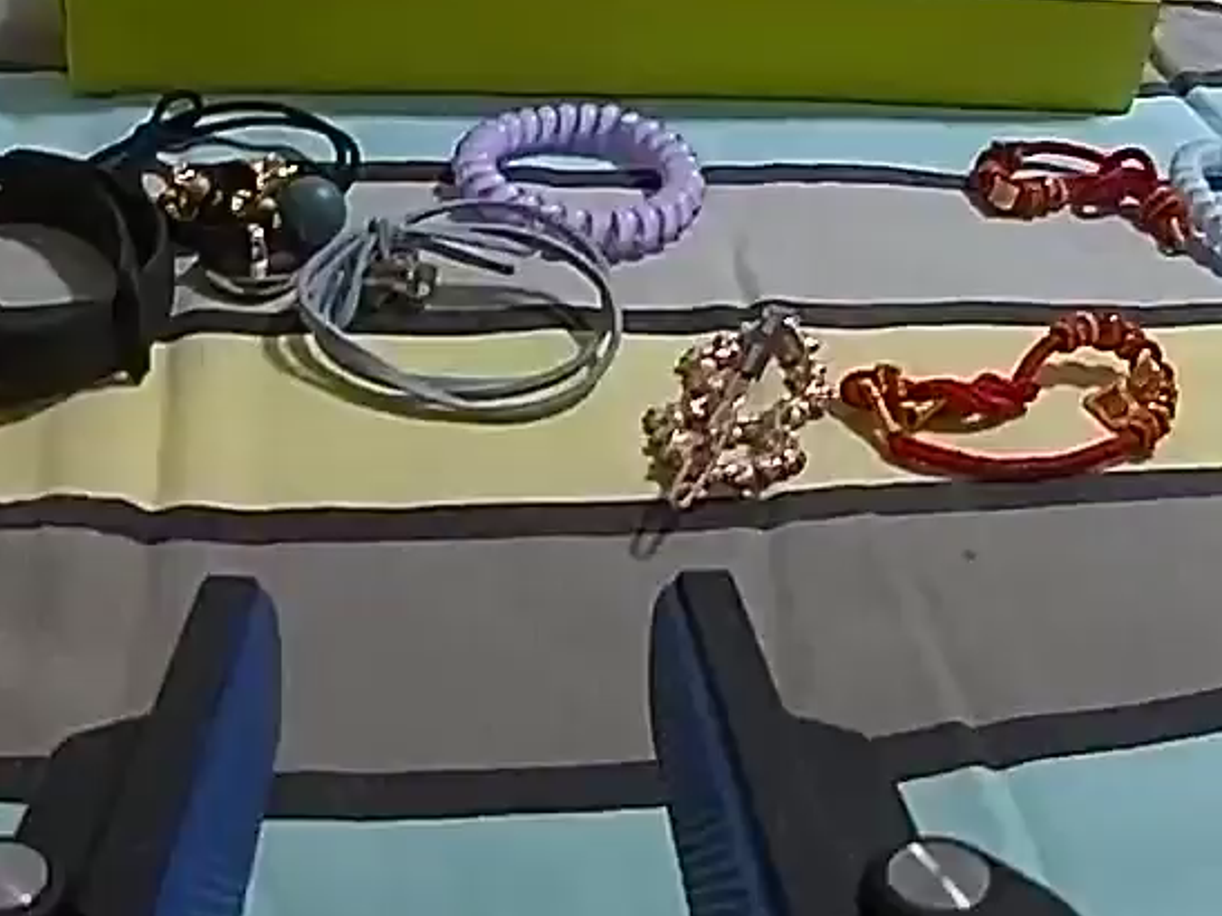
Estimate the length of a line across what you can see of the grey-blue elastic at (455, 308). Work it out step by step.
True size ≈ 6.0 cm
Edges: (295, 297), (620, 321)
Size in the image = sqrt((620 - 295)^2 + (321 - 297)^2) = 326 px
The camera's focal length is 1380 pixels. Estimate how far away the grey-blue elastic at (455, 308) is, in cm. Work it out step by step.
Depth = focal length * true size / size in the image = 1380 * 6.0 / 326 = 25.4 cm
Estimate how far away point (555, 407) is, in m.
0.228
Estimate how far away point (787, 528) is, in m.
0.207
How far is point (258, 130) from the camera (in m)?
0.301
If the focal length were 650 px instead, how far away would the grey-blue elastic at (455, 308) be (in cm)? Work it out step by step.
Depth = focal length * true size / size in the image = 650 * 6.0 / 326 = 12.0 cm
